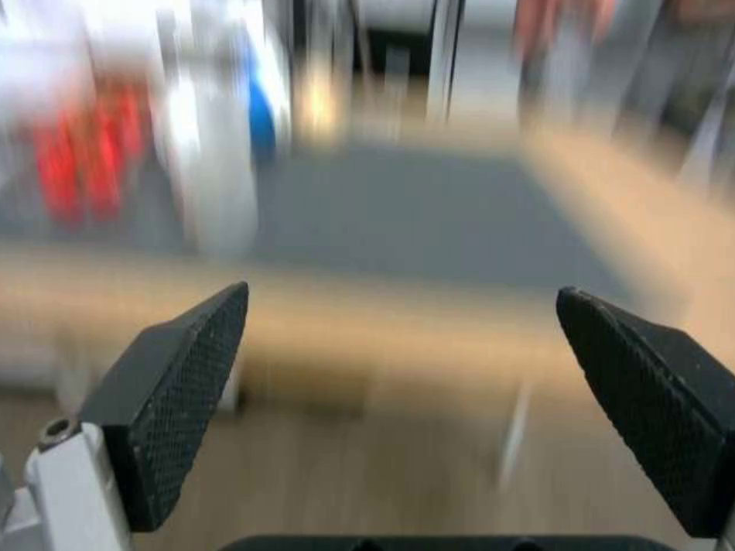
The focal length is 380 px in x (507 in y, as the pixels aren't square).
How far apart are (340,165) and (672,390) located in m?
0.413

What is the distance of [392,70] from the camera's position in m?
2.633

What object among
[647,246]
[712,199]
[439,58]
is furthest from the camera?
[439,58]

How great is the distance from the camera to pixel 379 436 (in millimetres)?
1140

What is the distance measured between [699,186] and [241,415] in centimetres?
113.7

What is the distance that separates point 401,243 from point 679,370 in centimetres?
23.7

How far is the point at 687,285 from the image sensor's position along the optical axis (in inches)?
10.83

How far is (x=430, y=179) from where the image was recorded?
440 millimetres

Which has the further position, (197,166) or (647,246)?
(647,246)

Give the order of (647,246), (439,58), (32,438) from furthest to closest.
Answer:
1. (439,58)
2. (32,438)
3. (647,246)

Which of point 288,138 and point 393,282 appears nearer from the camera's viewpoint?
point 393,282

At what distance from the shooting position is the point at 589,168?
1.664ft

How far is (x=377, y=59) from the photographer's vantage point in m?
2.614

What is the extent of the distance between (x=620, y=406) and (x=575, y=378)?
0.388ft

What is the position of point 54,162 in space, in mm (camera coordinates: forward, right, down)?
(347, -292, -79)

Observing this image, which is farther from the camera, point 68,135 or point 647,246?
point 68,135

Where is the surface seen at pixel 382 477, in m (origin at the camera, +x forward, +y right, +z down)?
(1.036, 0.043, 0.421)

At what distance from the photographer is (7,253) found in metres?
0.275

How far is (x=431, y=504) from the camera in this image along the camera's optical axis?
991 millimetres

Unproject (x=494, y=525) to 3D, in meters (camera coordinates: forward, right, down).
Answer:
(0.956, 0.329, 0.483)

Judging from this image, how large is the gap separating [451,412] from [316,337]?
3.611 ft

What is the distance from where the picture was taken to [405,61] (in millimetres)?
2605

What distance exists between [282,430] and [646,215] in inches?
39.58
